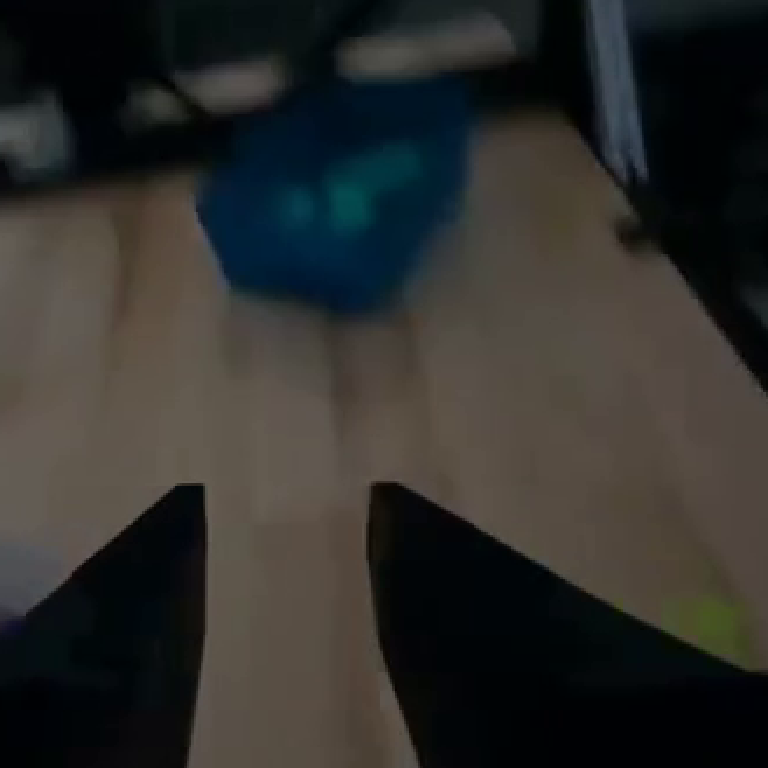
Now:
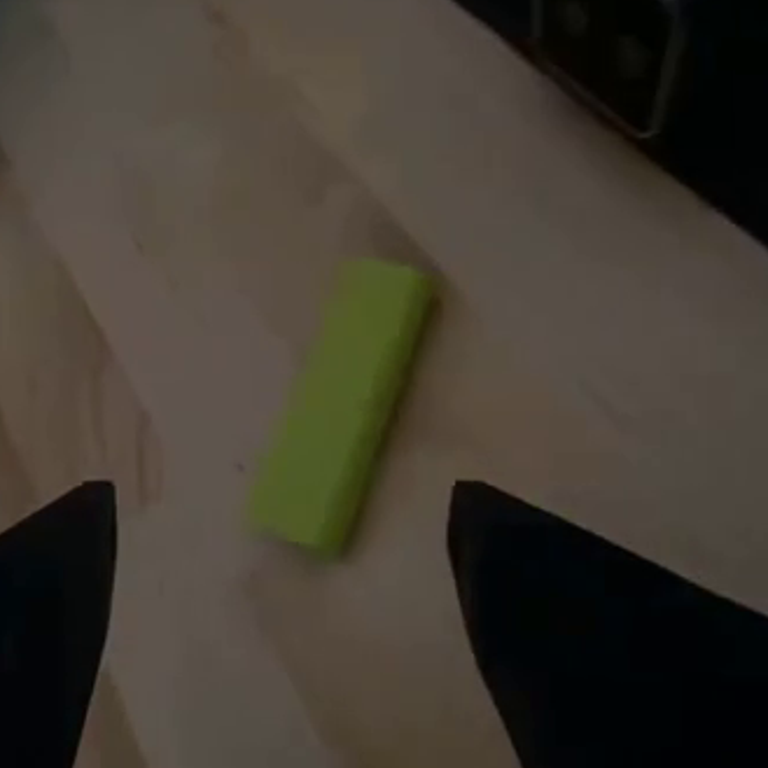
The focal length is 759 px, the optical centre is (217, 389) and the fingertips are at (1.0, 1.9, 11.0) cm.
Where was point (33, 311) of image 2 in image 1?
[412, 486]
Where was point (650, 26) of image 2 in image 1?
out of view
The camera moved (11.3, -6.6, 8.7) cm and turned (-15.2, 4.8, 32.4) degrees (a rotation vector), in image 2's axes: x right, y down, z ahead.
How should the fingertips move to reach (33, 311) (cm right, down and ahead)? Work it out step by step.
In image 1: (412, 486)
Lens distortion: small
Corrected for the turn = (412, 486) rotated by (15.2, -4.8, -32.4) degrees = (317, 191)
Shift in x = 317 - 33 = 284 px
Pixels from centre = 317 - 217 = 100 px
Depth = (focal length * move right - pixels from centre * move ahead) / shift = (759 * 11.3 - 100 * 8.7) / 284 = (8576.7 - 870) / 284 = 7706.7 / 284 = 27.1 cm
Right of the camera = (x - centre x) * depth / focal length = (33 - 217) * 27.1 / 759 = -6.6 cm
Down from the camera = (y - centre y) * depth / focal length = (311 - 389) * 27.1 / 759 = -2.8 cm
From the fingertips = (right, down, depth) - fingertips = (-6.6, -2.8, 27.1) - (1.0, 1.9, 11.0) = (-7.6, -4.7, 16.1) cm
Would the fingertips close on that exact spot? no
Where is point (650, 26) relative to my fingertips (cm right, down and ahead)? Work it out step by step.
In image 1: out of view, so can't triangulate
Depth by eye ~ 14.8 cm
Right of the camera ~ 8.6 cm
Down from the camera ~ -7.2 cm
From the fingertips = (right, down, depth) - fingertips = (8.6, -7.2, 14.8) - (1.0, 1.9, 11.0) = (7.6, -9.1, 3.8) cm
Would the fingertips close on that exact spot? no
